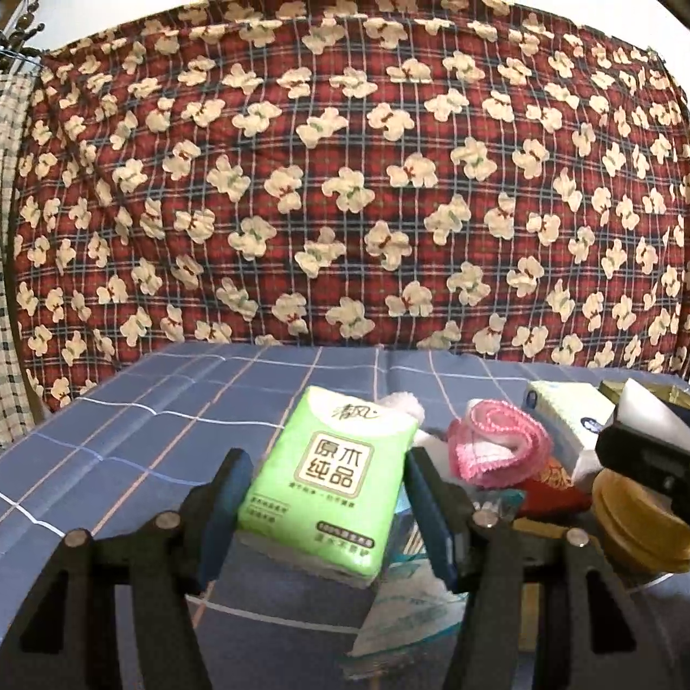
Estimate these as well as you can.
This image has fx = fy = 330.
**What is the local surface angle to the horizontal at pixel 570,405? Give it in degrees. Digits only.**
5

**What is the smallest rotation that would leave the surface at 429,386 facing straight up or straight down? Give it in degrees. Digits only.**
0

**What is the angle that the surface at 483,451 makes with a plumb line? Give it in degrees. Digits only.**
64

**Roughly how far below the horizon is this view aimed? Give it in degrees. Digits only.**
16

